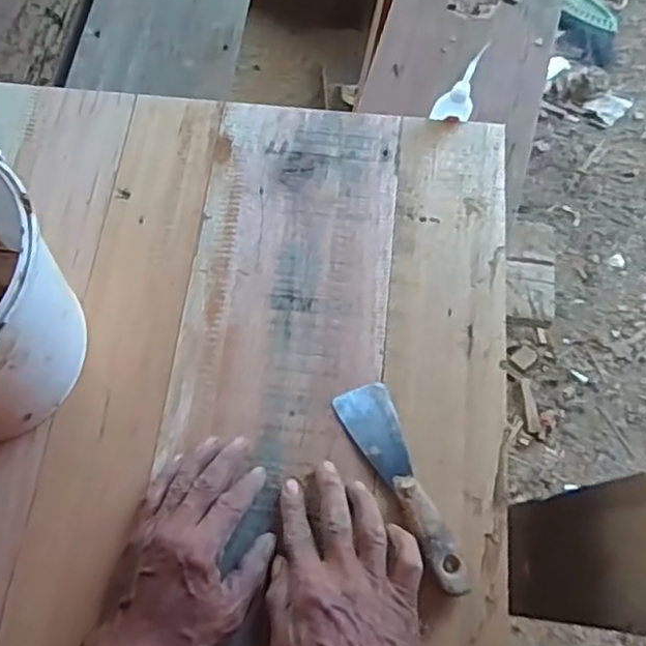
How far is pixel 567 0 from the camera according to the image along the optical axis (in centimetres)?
194.3

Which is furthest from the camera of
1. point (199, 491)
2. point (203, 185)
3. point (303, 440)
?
point (203, 185)

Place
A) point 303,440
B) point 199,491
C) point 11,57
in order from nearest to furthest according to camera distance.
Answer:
point 199,491 < point 303,440 < point 11,57

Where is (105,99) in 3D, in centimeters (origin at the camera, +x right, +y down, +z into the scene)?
(-22.9, -23.5, 66.4)

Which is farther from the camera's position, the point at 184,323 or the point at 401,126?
the point at 401,126

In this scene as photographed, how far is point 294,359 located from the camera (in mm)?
592

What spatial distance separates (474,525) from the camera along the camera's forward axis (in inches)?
22.18

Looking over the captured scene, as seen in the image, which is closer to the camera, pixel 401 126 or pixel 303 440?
pixel 303 440

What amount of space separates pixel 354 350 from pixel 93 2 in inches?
20.78

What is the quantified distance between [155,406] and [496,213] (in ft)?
1.18

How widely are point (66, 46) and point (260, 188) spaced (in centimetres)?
31.5

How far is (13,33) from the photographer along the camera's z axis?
0.72m

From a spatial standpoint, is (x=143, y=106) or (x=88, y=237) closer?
(x=88, y=237)

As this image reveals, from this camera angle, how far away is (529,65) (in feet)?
2.53

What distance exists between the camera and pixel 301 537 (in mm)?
516

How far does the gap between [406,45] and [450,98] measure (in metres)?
0.12

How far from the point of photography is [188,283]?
0.60 meters

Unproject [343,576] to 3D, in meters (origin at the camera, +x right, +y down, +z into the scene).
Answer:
(0.010, 0.178, 0.495)

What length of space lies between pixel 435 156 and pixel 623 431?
3.344 ft

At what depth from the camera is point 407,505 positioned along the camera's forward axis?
21.49 inches

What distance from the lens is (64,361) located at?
0.51 m

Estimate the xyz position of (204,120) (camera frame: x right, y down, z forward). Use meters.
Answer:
(-0.122, -0.207, 0.665)

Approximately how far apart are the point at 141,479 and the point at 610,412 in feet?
3.98
